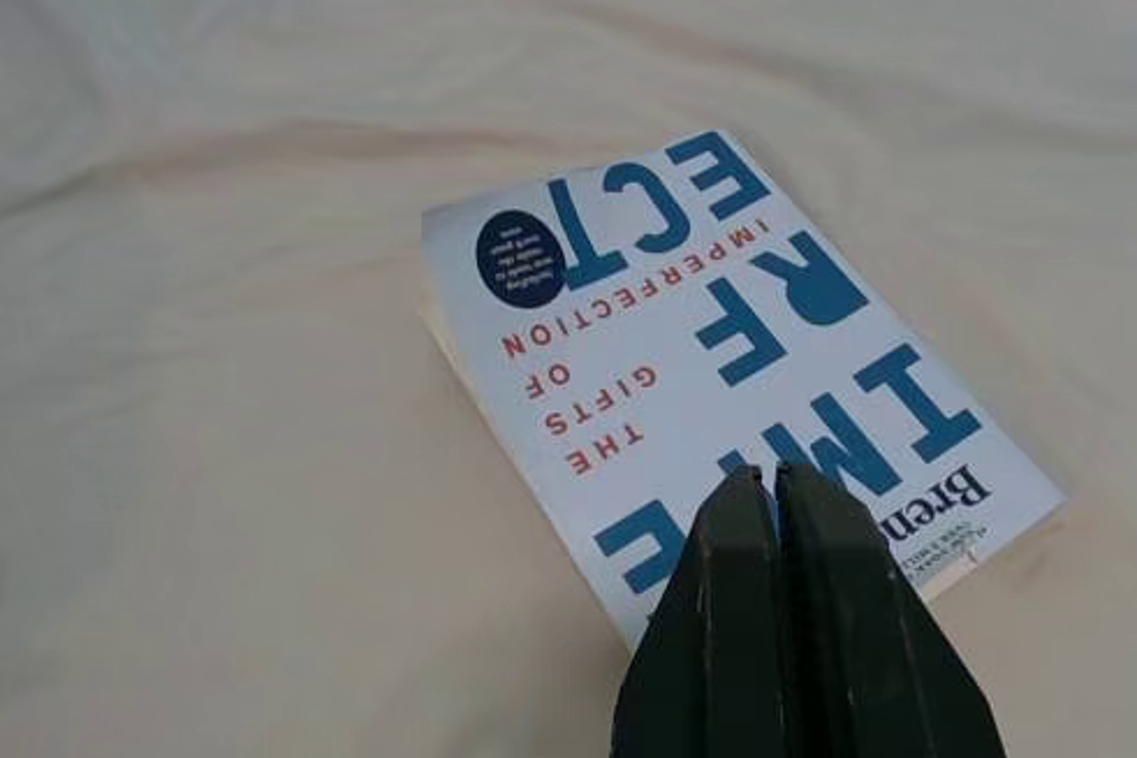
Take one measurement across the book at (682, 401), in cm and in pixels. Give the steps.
True size ≈ 13.9 cm
Edge pixels: (537, 498), (865, 280)
Apparent size = √((865 − 537)² + (498 − 280)²) = 394 px
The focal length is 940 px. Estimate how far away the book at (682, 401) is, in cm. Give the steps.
Depth = focal length × true size ÷ apparent size = 940 × 13.9 ÷ 394 = 33.2 cm
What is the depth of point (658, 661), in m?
0.08
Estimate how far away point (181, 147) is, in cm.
44.0
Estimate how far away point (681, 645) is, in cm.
7.8
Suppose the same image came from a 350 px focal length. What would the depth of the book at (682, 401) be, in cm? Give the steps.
Depth = focal length × true size ÷ apparent size = 350 × 13.9 ÷ 394 = 12.3 cm
